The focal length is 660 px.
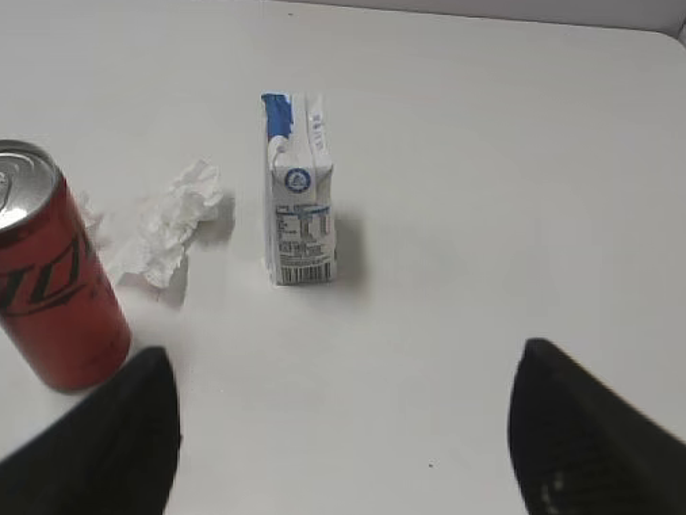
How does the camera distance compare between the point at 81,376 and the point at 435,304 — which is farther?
the point at 435,304

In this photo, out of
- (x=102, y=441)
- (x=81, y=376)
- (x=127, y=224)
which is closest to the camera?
(x=102, y=441)

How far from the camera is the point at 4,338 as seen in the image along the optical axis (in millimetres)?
392

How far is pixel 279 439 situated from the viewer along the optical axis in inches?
14.11

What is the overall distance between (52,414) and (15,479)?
0.315 meters

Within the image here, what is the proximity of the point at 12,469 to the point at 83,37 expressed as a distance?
22.14 inches

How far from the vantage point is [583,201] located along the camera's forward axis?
473mm

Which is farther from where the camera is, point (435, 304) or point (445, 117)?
point (445, 117)

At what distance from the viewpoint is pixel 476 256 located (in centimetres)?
44.0

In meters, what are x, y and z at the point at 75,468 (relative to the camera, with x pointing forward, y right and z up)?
(0.081, -0.032, -0.025)

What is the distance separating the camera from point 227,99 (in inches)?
20.82

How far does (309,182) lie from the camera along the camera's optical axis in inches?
13.83

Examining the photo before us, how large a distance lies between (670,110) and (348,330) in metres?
0.338

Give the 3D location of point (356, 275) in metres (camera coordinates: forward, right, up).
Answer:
(0.427, 0.009, -0.012)

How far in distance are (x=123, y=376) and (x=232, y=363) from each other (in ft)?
0.933

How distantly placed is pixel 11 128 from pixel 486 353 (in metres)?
0.378

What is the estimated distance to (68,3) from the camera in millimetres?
598

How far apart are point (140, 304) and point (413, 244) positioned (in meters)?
0.179

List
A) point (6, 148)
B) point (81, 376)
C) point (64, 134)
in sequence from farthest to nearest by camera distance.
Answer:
point (64, 134), point (81, 376), point (6, 148)

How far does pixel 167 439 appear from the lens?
11.4 cm

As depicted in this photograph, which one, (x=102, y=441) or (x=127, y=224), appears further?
(x=127, y=224)

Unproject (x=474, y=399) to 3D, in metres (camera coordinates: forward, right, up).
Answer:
(0.376, 0.075, -0.080)

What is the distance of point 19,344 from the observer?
13.23 inches
